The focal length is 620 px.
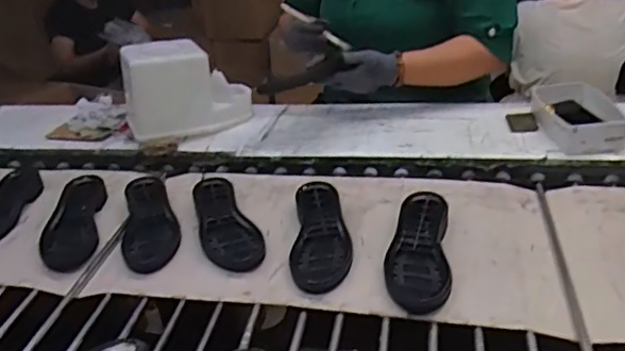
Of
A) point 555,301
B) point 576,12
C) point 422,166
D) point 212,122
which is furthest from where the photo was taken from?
point 576,12

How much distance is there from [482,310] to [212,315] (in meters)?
0.355

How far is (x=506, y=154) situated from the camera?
3.625 ft

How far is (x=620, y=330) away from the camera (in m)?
0.743

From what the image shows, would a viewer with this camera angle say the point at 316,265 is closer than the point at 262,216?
Yes

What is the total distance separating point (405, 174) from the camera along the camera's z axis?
1.129 meters

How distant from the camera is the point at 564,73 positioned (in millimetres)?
2082

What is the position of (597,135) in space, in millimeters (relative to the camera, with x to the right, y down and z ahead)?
(493, -69, 1066)

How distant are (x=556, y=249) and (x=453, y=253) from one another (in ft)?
0.496

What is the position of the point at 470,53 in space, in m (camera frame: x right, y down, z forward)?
(0.329, -0.253, 1.284)

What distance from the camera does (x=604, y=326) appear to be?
0.752 meters

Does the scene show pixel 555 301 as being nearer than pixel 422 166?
Yes

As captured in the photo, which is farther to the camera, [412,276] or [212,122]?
[212,122]

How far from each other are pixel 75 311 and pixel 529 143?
810mm

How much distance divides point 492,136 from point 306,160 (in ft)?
1.158

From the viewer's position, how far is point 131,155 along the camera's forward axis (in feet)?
4.240

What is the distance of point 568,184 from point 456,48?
386 mm

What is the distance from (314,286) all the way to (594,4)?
5.446 feet

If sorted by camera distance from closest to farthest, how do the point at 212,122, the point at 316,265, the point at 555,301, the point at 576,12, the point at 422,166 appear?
the point at 555,301, the point at 316,265, the point at 422,166, the point at 212,122, the point at 576,12

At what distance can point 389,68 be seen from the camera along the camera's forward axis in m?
1.241

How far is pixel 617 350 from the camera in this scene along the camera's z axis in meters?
0.720

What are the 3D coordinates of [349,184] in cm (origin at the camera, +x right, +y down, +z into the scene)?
(6.6, 1.6, 111.4)

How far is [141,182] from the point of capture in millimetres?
1135
